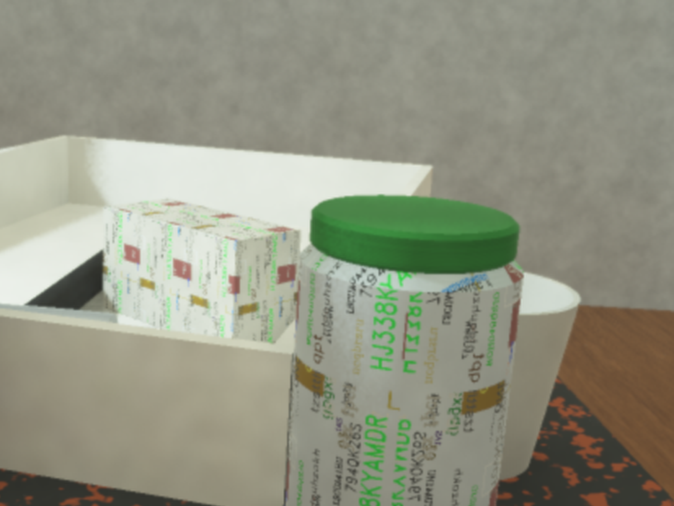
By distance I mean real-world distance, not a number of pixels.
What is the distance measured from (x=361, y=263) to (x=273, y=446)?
0.342 ft

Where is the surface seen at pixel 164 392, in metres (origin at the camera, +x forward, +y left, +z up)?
(0.415, 0.075, -0.060)

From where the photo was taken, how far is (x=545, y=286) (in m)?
0.500

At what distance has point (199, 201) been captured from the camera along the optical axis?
1.019 m

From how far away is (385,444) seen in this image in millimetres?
359

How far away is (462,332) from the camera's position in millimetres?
352

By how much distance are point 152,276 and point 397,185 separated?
1.272ft

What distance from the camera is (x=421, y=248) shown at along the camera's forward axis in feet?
1.133

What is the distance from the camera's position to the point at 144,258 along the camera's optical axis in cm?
64.8

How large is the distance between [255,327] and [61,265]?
251mm

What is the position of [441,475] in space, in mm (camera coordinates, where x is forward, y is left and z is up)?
(364, -39, -84)

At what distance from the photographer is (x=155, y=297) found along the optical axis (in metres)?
0.646

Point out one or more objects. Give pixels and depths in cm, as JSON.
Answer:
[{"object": "jar", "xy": [402, 381], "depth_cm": 35.3}, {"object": "box", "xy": [199, 270], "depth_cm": 61.3}]

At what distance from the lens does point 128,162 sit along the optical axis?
102.5 cm
